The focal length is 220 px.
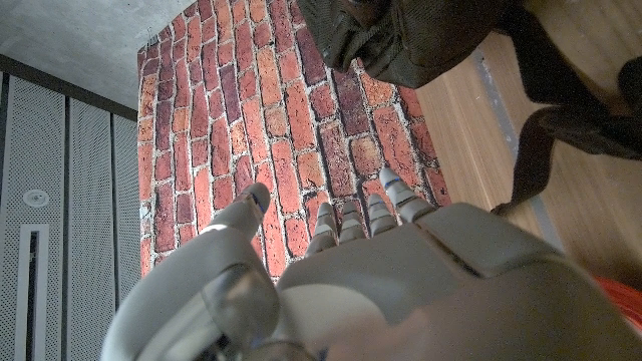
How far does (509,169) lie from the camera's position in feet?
0.771

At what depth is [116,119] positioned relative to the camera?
4.538 ft

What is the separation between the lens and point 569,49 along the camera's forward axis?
5.43 inches

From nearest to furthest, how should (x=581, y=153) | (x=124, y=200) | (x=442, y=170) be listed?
(x=581, y=153) → (x=442, y=170) → (x=124, y=200)

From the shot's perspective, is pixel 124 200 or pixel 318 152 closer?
pixel 318 152

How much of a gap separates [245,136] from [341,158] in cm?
29.9

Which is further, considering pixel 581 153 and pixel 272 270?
pixel 272 270

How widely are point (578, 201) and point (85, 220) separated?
1667 mm

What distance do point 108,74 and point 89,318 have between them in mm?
1136

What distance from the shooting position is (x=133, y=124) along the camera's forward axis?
4.831 ft

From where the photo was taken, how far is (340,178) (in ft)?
1.718

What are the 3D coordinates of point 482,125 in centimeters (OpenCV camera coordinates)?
(19.8, -6.6, 26.6)

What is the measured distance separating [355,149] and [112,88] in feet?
5.083

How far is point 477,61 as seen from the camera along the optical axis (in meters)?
0.239

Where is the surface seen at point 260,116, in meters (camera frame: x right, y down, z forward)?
(-0.159, -0.182, 0.635)

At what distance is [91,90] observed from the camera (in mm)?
1271

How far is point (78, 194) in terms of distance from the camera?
1.122 m
